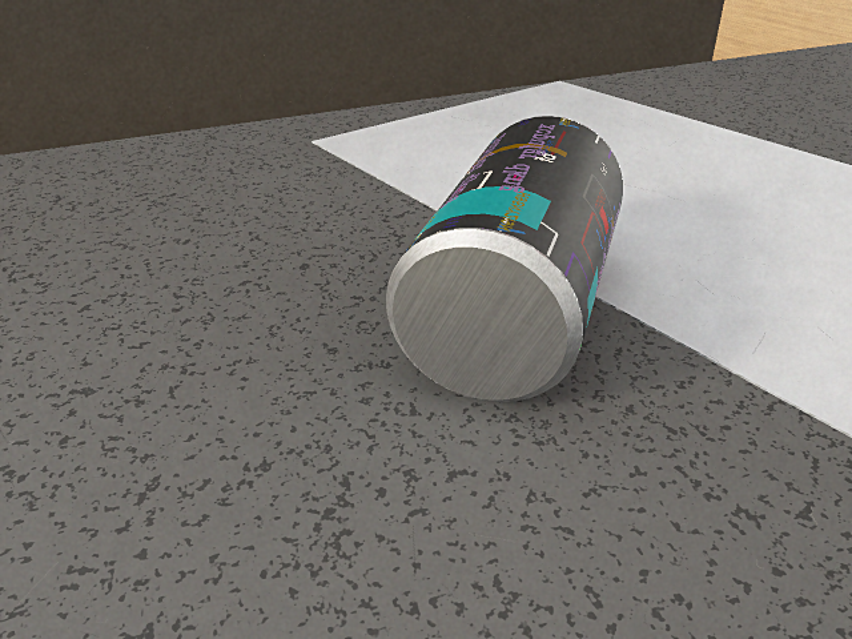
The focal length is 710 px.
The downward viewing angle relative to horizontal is 34°.
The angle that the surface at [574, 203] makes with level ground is 39°.
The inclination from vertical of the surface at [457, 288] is 0°.
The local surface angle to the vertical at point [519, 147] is 79°.
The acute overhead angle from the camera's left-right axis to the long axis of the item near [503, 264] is 71°.
